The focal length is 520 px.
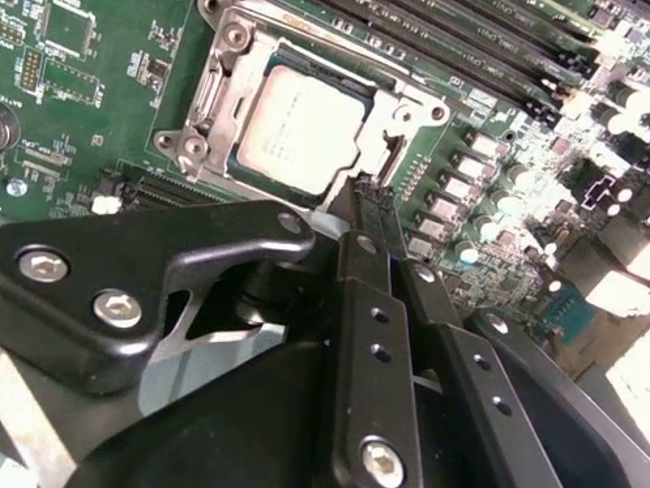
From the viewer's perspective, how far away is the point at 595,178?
208 millimetres

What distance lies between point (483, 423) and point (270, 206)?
0.065 meters

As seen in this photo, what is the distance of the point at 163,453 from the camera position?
0.059m

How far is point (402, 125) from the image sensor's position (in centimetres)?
20.0

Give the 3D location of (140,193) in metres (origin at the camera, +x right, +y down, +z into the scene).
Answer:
(-0.077, -0.021, 0.215)

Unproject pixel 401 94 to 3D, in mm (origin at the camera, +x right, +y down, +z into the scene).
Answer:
(29, -57, 196)

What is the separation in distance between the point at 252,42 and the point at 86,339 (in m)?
0.146

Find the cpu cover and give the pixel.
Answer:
(354, 84)

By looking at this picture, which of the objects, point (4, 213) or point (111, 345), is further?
point (4, 213)

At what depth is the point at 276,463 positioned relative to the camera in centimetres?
6.5

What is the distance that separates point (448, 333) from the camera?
0.322 ft

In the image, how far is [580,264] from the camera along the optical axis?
0.752 ft

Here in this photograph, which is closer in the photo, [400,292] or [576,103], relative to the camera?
[400,292]

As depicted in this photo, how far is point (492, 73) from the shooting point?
19.5 centimetres

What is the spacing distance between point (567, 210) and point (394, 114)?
9.2 cm

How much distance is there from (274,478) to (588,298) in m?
0.194

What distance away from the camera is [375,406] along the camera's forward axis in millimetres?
71

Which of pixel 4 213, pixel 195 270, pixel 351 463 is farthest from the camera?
pixel 4 213
